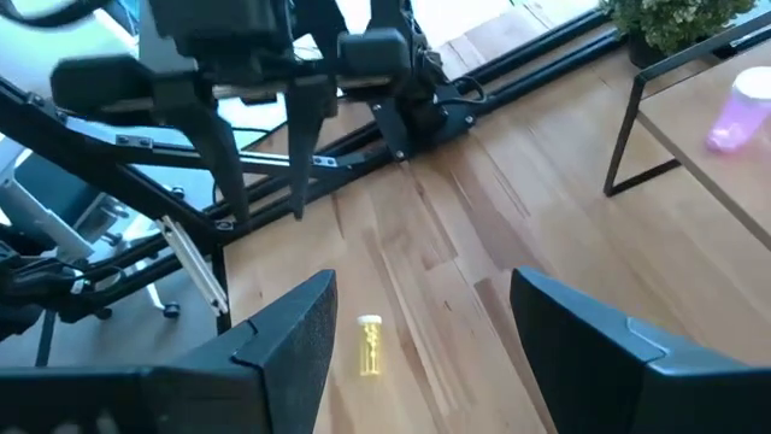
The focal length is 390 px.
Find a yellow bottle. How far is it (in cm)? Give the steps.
Location: (370, 321)
Opposite edges: (369, 315), (369, 375)
Apparent size = 375 - 315 = 60 px
Real size ≈ 6.6 cm
Depth = focal length · real size / apparent size = 390 · 6.6 / 60 = 42.9 cm
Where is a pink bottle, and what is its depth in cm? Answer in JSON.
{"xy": [745, 113], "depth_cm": 25.2}
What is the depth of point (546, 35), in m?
0.576
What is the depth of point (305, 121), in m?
0.228
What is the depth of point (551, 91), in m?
0.547
